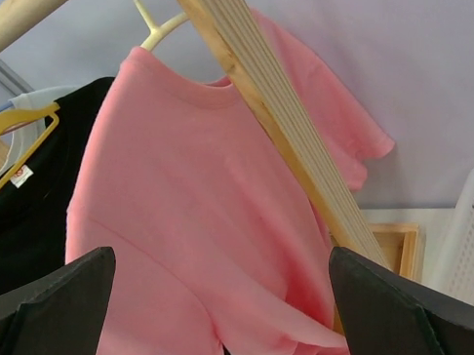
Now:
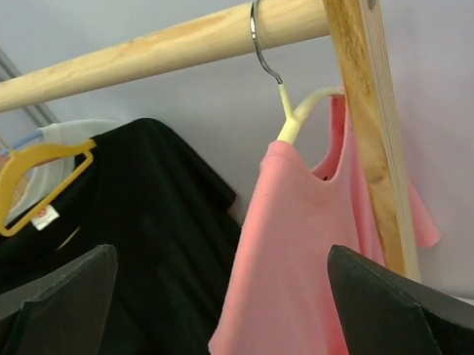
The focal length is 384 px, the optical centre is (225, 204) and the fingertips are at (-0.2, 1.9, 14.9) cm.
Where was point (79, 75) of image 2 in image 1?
out of view
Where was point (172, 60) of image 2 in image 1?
out of view
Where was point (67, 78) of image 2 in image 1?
out of view
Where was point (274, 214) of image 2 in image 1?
[126, 106]
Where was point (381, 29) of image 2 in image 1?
out of view
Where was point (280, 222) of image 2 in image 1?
[137, 114]
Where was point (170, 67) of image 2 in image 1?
[51, 4]
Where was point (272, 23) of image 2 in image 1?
out of view
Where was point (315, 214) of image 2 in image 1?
[196, 114]
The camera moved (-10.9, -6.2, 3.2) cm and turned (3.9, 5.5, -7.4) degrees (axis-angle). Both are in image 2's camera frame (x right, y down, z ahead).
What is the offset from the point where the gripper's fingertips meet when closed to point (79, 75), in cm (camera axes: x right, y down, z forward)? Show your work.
Same point in image 1: out of view, so can't triangulate
Depth by eye ≈ 30.6 cm
Right of the camera = (x - centre x) * depth / focal length = (79 - 225) * 30.6 / 384 = -11.6 cm
Down from the camera = (y - centre y) * depth / focal length = (75 - 204) * 30.6 / 384 = -10.3 cm
From the fingertips = (right, down, depth) - fingertips = (-11.6, -10.3, 30.6) - (-0.2, 1.9, 14.9) = (-11.4, -12.2, 15.7) cm
Is that point where the fingertips would close? no
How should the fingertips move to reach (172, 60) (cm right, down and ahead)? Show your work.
Same point in image 1: out of view, so can't triangulate
Depth by eye ≈ 25.7 cm
Right of the camera = (x - centre x) * depth / focal length = (172 - 225) * 25.7 / 384 = -3.5 cm
Down from the camera = (y - centre y) * depth / focal length = (60 - 204) * 25.7 / 384 = -9.6 cm
From the fingertips = (right, down, depth) - fingertips = (-3.5, -9.6, 25.7) - (-0.2, 1.9, 14.9) = (-3.3, -11.5, 10.8) cm
Is that point where the fingertips would close? no
